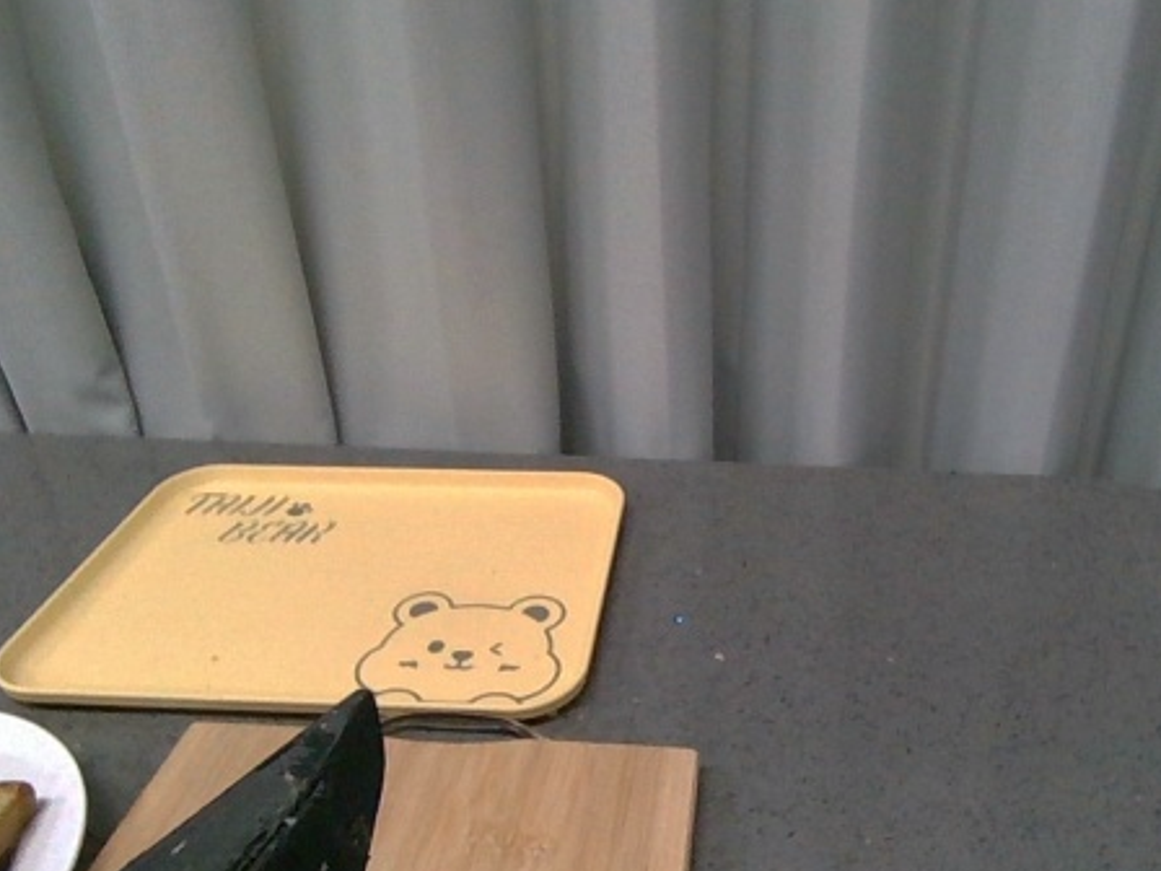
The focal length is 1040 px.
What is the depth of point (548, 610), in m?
0.573
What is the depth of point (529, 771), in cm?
45.3
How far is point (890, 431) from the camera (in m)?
0.745
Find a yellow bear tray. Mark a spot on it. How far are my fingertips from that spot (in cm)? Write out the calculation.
Where the fingertips would meet: pixel (782, 719), depth: about 10.0 cm
Yellow bear tray: pixel (270, 589), depth: about 59.5 cm
Ahead = object depth - fingertip depth = 59.5 - 10.0 = 49.5 cm
Right of the fingertips: about -25.7 cm
Down from the fingertips: about 3.7 cm
Straight-line distance = sqrt(ahead^2 + right^2 + down^2) = sqrt(49.5^2 + (-25.7)^2 + 3.7^2) = 55.9 cm
